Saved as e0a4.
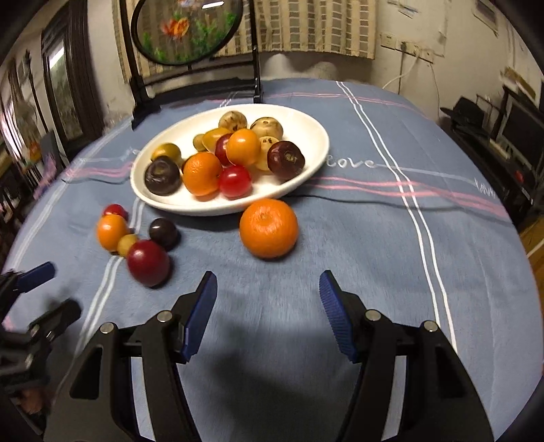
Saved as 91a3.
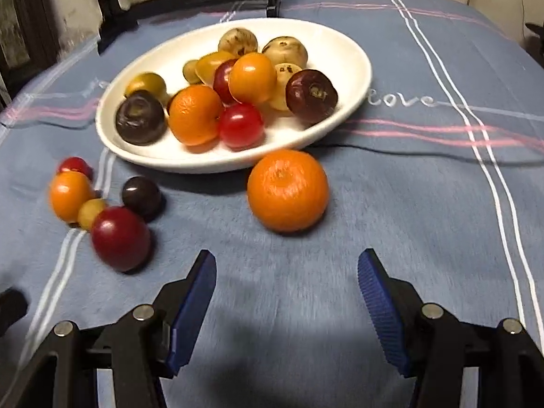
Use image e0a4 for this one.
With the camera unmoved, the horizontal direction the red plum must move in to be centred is right.
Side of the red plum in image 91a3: left.
